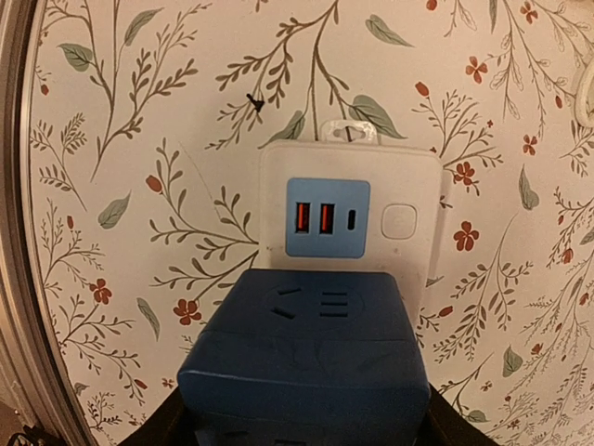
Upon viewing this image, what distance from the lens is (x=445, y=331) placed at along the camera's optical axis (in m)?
0.18

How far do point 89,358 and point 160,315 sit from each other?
0.298ft

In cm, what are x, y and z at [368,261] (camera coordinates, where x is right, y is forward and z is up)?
(3.0, 13.4, -1.7)

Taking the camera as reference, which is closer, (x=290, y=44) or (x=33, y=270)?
(x=290, y=44)

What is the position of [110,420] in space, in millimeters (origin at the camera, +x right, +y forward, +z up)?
(-170, 213, -181)

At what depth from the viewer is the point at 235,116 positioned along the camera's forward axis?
0.487 feet

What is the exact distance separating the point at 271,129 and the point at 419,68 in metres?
0.08

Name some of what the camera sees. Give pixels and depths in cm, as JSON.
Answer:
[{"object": "white power strip", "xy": [348, 199], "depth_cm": 12.7}, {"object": "blue plug cube", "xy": [306, 357], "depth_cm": 6.8}]

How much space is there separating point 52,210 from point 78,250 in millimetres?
32

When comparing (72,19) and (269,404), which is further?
(72,19)

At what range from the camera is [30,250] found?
0.562ft

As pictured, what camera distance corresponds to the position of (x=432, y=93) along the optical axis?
143 mm

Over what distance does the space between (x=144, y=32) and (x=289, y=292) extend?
0.15m

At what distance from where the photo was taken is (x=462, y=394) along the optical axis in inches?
7.63

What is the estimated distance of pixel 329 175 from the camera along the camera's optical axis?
125mm

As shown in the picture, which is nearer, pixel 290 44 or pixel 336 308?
pixel 336 308

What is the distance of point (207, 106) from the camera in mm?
147

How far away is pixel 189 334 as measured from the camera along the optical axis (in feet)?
0.60
